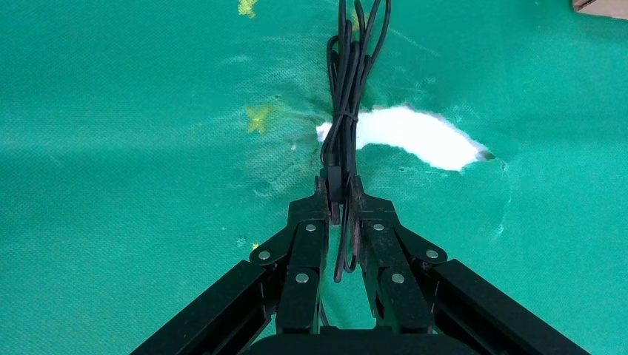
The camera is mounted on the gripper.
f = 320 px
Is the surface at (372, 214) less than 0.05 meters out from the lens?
no
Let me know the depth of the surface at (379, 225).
It's about 0.114 meters away.
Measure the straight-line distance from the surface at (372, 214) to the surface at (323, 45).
They're about 0.131 meters apart.
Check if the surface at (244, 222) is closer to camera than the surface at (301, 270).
no
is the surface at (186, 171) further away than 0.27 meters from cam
no
